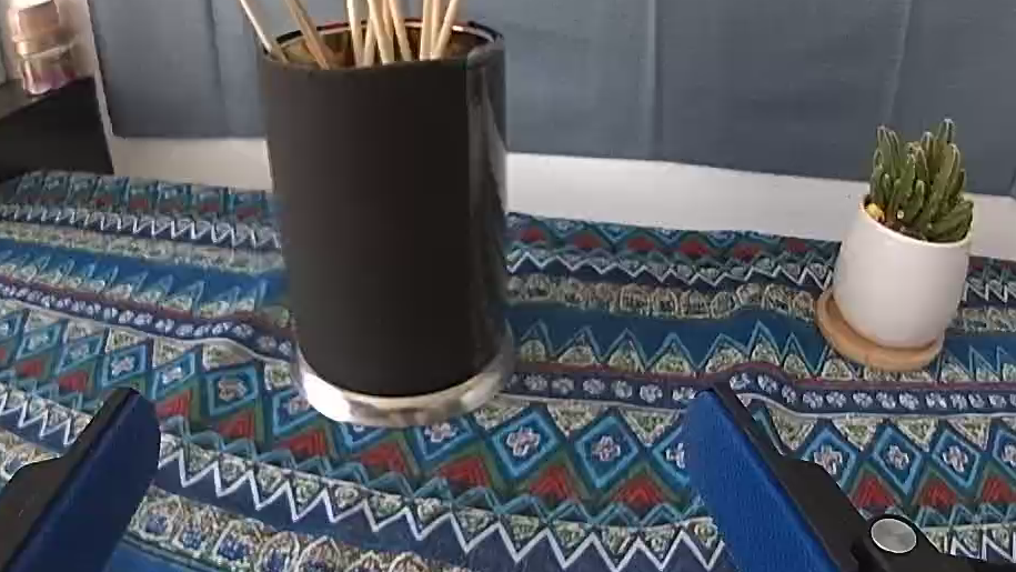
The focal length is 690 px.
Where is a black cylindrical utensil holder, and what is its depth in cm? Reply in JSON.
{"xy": [386, 160], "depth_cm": 26.2}
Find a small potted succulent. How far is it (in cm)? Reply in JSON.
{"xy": [904, 254], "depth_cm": 27.6}
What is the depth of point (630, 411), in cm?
30.1
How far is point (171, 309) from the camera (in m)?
0.41
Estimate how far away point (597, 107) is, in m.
0.54
